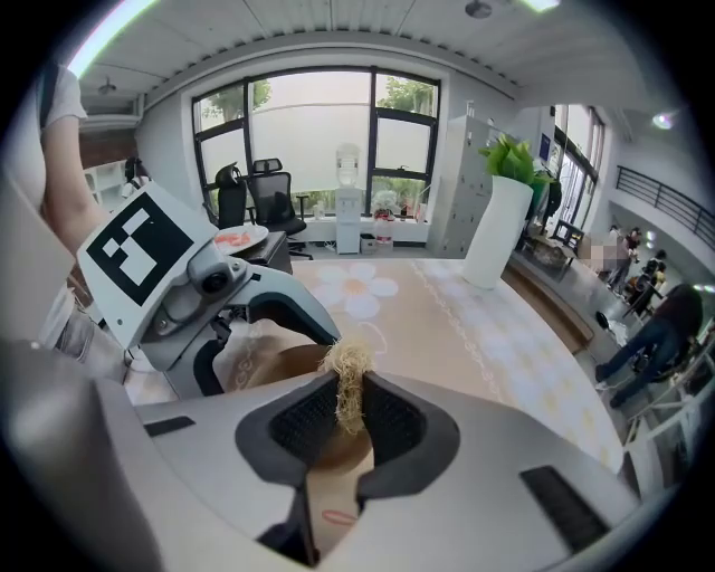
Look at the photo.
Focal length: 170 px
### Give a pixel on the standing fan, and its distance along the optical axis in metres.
The camera can't see the standing fan from here.

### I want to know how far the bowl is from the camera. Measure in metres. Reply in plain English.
The depth is 0.15 metres.

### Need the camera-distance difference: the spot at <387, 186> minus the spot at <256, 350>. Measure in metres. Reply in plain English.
By about 1.99 metres.

